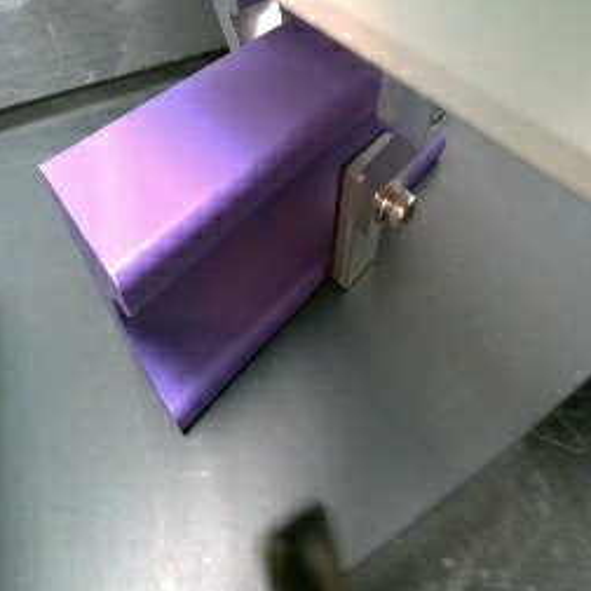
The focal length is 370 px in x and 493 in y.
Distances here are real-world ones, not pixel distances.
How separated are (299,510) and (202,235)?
63mm

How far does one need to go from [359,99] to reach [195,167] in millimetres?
52

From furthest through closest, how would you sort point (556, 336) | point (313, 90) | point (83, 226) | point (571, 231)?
point (571, 231) > point (556, 336) > point (313, 90) > point (83, 226)

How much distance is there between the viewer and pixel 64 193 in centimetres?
8.8

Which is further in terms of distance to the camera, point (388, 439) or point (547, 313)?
point (547, 313)

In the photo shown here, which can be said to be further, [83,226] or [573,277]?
[573,277]

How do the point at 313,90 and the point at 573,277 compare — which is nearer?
the point at 313,90

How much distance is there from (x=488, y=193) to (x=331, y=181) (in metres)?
0.084

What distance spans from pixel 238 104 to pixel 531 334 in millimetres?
116

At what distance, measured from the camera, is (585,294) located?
0.457 feet

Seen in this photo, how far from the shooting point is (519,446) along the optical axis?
10.5 cm

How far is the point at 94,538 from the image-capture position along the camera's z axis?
0.098 metres

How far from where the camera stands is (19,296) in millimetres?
137

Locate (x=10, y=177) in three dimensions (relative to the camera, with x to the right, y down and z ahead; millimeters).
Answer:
(-135, -42, 170)

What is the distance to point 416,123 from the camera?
115mm

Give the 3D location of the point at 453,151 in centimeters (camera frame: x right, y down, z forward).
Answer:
(7.8, -5.3, 18.1)

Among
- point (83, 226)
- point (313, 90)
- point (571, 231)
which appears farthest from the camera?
point (571, 231)

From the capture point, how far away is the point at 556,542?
0.093 meters

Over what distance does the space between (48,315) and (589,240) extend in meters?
0.215

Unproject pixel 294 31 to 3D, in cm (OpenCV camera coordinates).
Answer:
(0.0, -6.6, 12.2)

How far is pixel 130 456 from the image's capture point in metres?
0.109

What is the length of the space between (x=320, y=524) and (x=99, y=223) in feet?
0.266

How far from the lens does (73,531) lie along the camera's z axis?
0.326ft
